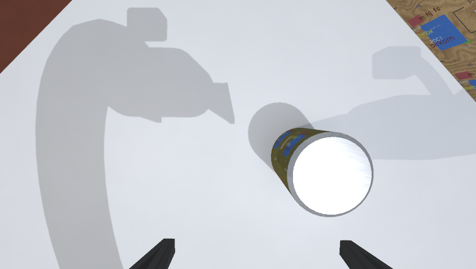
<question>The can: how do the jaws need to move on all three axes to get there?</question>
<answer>Roughly 6.3cm right, 1.4cm up and 9.0cm forward.</answer>
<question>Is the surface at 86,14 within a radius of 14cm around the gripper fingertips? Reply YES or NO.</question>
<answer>NO</answer>
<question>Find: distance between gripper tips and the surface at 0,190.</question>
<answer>That's about 37.9cm.</answer>
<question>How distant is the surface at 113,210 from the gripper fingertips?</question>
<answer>About 27.2cm straight-line.</answer>
